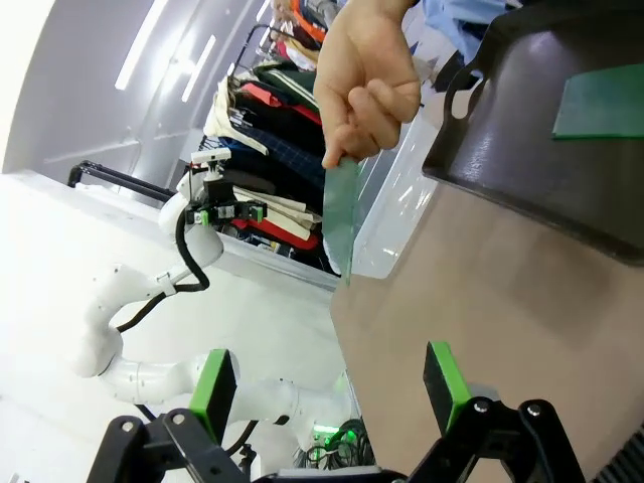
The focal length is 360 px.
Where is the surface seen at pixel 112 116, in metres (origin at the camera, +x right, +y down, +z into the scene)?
(-1.929, -1.231, 2.770)

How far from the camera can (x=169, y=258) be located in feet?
5.775

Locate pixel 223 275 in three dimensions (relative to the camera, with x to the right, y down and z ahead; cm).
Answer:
(-51.8, 12.8, 184.9)

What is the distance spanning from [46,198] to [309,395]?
1757 millimetres

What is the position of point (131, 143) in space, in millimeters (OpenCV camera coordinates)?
(-2144, -1201, 3548)

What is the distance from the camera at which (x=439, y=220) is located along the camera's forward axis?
59.0 centimetres

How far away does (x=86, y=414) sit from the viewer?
2.090 meters

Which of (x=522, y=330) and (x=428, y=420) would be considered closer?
(x=522, y=330)

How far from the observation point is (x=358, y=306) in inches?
30.20

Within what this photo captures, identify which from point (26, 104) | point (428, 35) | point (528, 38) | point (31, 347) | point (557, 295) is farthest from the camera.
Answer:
point (428, 35)

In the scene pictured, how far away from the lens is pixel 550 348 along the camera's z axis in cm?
29.9

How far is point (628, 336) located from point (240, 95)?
1837 millimetres

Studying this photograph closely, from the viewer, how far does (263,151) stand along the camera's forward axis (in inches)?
68.67

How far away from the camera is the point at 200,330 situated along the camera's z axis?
1.914 metres

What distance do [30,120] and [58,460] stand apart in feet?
7.971

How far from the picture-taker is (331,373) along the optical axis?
82.30 inches

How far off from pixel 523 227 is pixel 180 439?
0.426 meters

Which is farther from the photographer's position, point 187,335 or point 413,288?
point 187,335

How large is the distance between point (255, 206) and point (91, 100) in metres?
2.557

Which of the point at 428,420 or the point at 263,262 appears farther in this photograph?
the point at 263,262

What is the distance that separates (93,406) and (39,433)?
70.1cm

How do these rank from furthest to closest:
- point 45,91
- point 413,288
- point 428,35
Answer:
1. point 428,35
2. point 45,91
3. point 413,288

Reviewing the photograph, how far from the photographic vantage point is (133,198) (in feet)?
6.827
